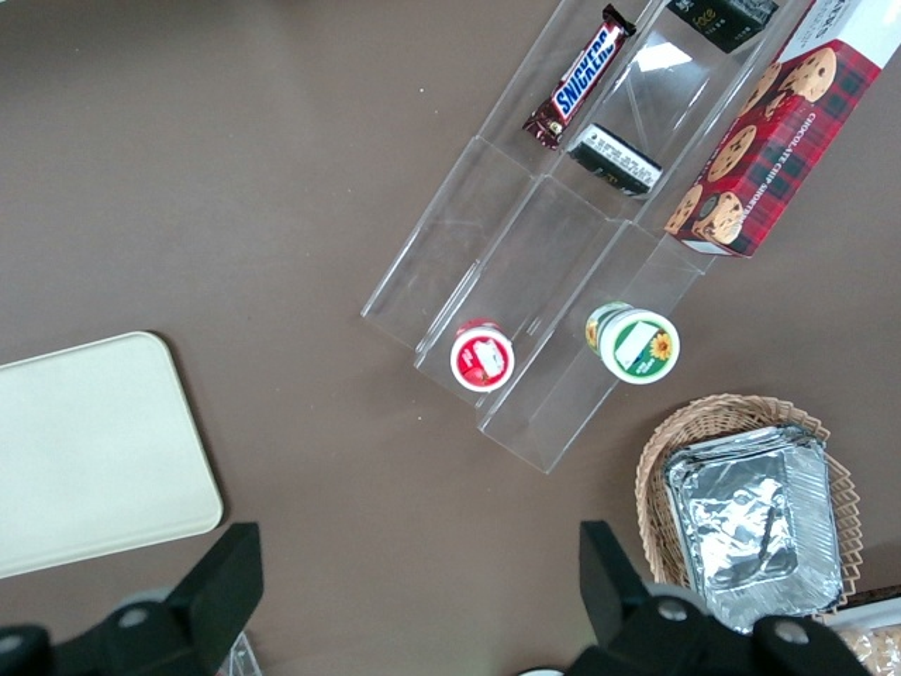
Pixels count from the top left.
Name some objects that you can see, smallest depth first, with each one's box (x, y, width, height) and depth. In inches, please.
1. white green round container: [586, 301, 94, 83], 15.6 in
2. red white round container: [450, 318, 65, 75], 16.7 in
3. chocolate candy bar: [567, 124, 95, 72], 17.8 in
4. chocolate candy bar: [522, 4, 113, 145], 19.5 in
5. clear plastic organizer tray: [362, 0, 446, 472], 23.8 in
6. wicker basket: [636, 394, 226, 212], 24.4 in

